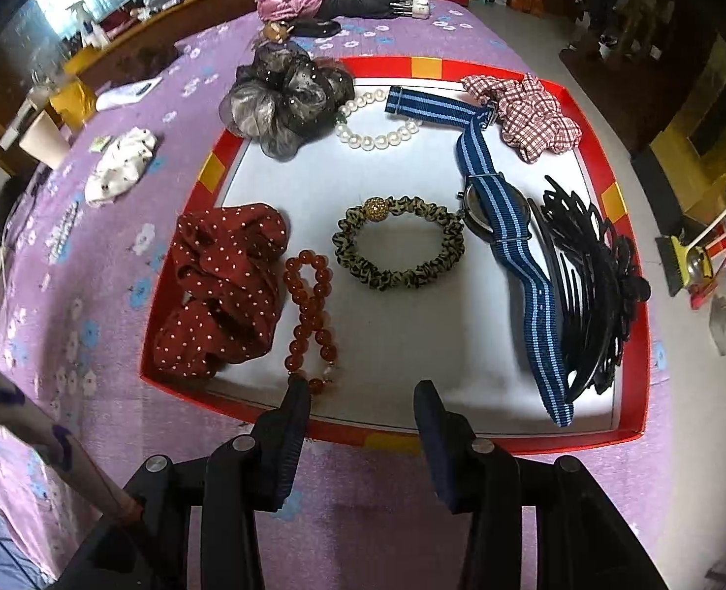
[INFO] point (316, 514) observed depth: 5 inches.
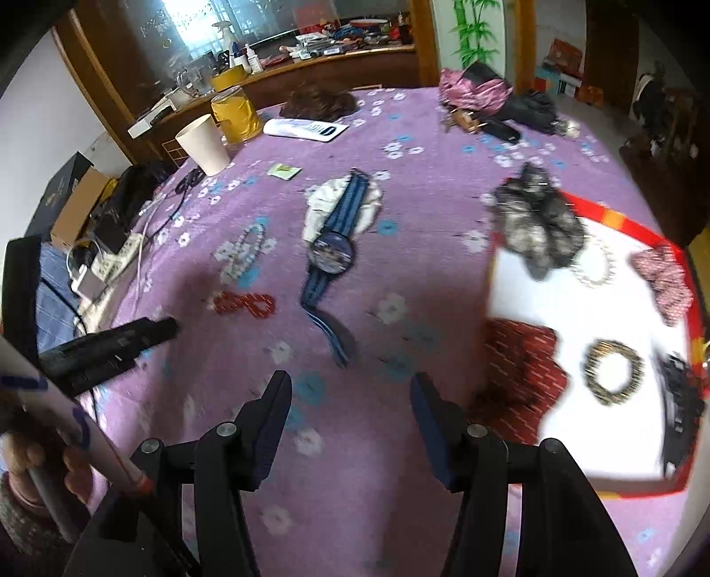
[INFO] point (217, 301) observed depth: 10 inches.
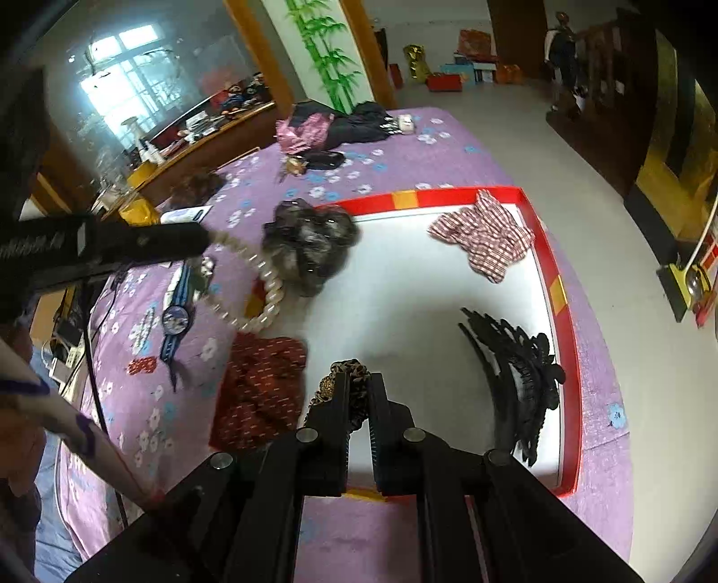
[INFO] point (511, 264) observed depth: 8 inches.
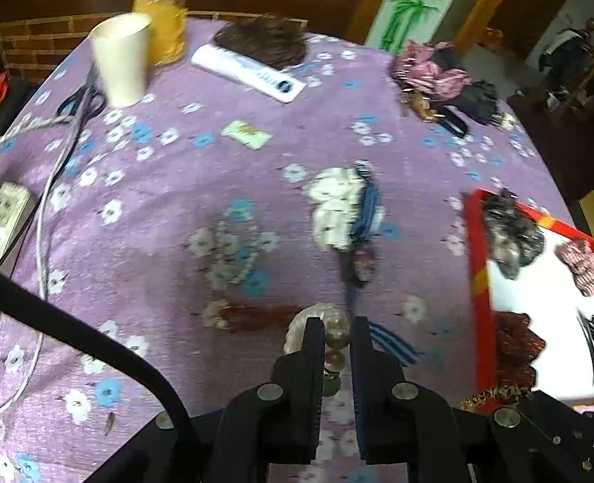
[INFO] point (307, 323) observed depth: 5 inches.
